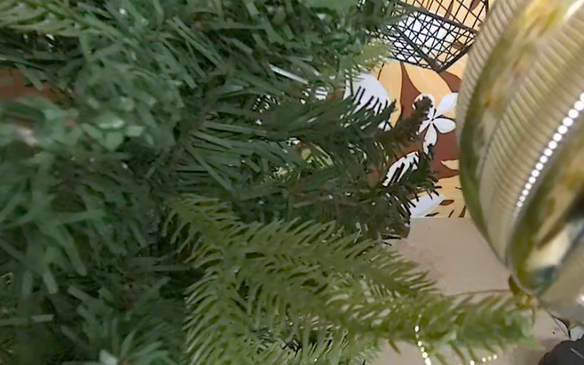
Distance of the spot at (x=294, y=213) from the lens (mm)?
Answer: Estimated at 187 millimeters.
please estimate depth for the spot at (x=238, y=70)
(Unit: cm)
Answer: I'd estimate 17.0 centimeters.
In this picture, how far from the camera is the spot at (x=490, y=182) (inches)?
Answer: That's 3.1 inches.
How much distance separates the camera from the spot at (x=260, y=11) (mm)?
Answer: Depth: 149 millimeters.
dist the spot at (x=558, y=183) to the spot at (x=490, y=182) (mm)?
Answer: Around 14 millimeters.
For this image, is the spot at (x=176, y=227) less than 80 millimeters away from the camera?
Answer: no
